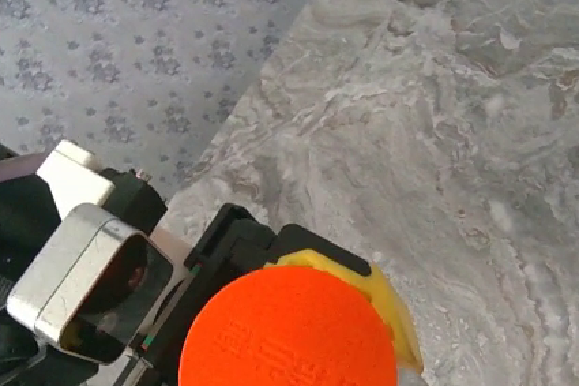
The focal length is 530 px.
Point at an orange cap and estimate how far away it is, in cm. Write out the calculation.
Pixel: (290, 374)
Opposite edges: (179, 378), (395, 378)
Size in the image = 395 - 179 = 216 px
True size: about 4.8 cm
Depth = focal length * true size / size in the image = 530 * 4.8 / 216 = 11.8 cm
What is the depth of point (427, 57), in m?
0.553
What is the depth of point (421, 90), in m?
0.541
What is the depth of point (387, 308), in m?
0.186
